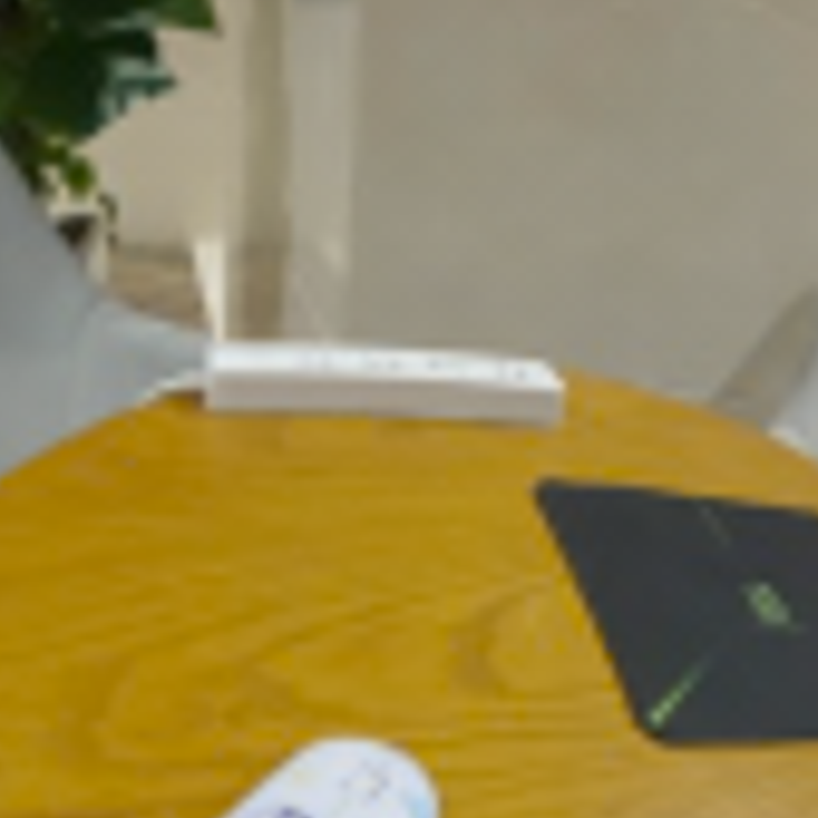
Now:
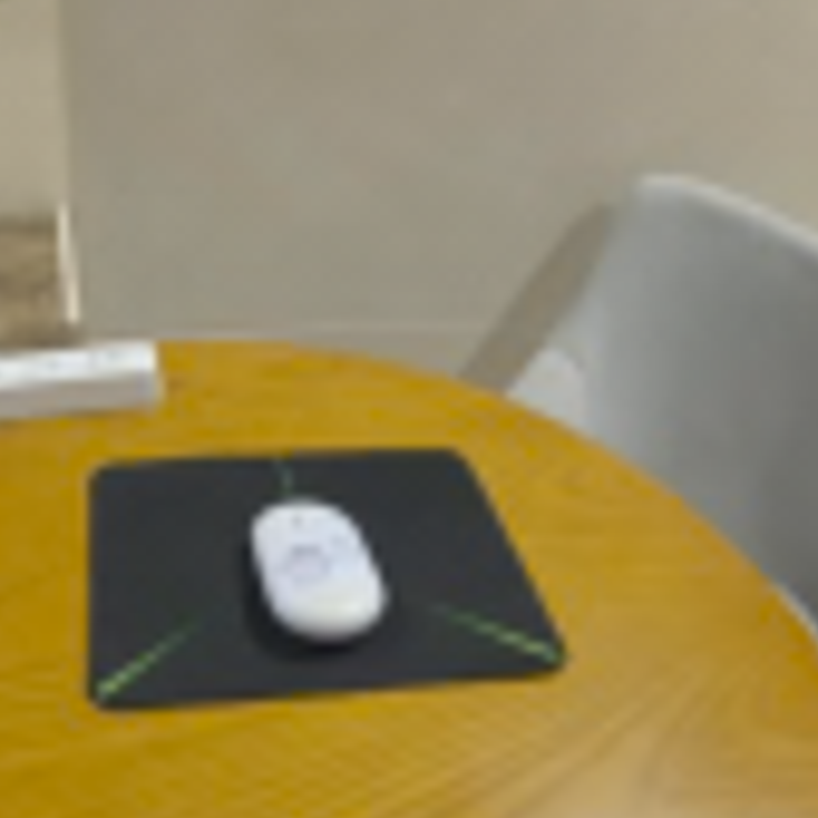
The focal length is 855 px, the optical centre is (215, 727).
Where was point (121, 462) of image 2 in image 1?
[557, 479]
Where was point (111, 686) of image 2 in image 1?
[658, 715]
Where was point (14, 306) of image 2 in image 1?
hidden
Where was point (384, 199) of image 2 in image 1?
[636, 257]
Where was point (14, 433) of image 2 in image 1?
[419, 431]
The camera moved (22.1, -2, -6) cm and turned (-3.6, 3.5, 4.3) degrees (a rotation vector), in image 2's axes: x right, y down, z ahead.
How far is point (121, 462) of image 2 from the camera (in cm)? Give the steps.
In image 1: (557, 479)
Lens distortion: too large to triangulate
Estimated depth ≈ 52.6 cm
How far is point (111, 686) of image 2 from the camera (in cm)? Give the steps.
In image 1: (658, 715)
Lens distortion: too large to triangulate
Estimated depth ≈ 41.1 cm
